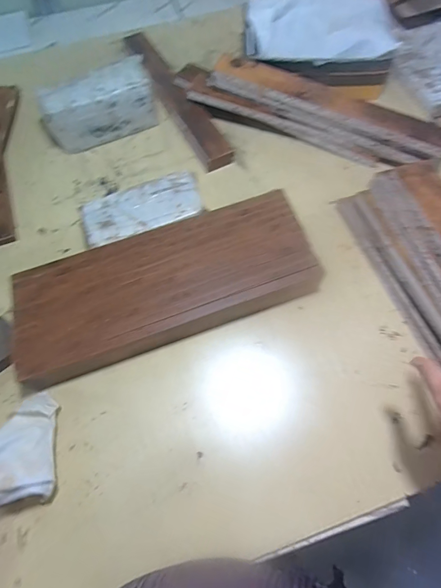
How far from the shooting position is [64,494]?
462 millimetres

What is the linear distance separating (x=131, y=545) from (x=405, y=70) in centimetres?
104.2

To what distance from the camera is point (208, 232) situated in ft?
1.87

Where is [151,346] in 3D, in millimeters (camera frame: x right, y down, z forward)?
(-106, 80, 531)

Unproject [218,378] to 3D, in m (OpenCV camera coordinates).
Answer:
(-0.004, 0.126, 0.516)

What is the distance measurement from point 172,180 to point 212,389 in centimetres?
36.3

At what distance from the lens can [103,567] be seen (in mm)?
425

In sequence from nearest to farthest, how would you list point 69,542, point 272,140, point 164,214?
point 69,542 → point 164,214 → point 272,140

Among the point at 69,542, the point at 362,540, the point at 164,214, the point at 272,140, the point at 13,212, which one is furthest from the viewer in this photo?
the point at 362,540

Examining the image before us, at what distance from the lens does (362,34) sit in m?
0.71

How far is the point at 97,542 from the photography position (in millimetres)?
437

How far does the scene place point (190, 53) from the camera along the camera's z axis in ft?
2.81

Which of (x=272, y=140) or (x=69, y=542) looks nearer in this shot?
(x=69, y=542)

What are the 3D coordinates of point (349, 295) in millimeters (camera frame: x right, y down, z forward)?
(211, 3, 566)

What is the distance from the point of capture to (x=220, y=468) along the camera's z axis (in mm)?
471

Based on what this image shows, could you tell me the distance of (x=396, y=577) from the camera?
1.13 meters

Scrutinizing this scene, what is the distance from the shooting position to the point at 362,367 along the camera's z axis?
52.1 centimetres

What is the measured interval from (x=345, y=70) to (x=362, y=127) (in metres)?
0.15

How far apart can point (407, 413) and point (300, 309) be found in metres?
0.21

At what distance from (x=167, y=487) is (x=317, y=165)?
0.63 meters

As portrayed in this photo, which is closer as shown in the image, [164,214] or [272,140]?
[164,214]

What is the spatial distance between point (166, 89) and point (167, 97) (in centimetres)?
2.2

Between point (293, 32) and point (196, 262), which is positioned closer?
point (196, 262)
